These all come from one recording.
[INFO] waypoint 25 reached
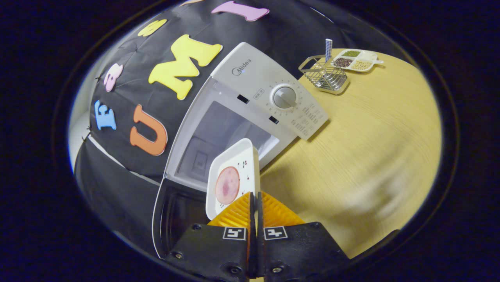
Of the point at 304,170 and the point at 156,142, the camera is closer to the point at 304,170.
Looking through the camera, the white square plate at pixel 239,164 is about 0.234 m away.
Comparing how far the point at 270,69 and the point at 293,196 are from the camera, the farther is the point at 293,196.
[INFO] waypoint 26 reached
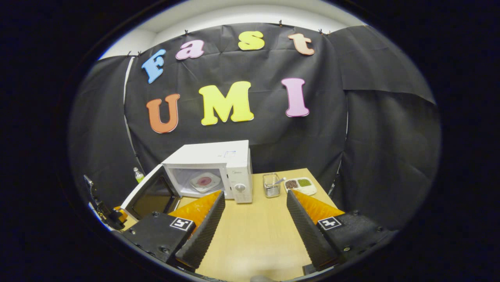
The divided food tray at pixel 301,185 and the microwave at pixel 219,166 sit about 0.440 m from each other.
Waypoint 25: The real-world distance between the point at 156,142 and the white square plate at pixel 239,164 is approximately 0.682 m.
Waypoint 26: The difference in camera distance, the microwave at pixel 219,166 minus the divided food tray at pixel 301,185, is -0.122 m.
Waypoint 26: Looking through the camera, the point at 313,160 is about 0.906 m away.
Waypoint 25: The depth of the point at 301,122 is 0.234 m.
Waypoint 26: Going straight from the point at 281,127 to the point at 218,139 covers 0.454 m.
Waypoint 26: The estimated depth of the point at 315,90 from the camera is 0.736 m.
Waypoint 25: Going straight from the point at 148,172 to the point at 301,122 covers 1.037 m.
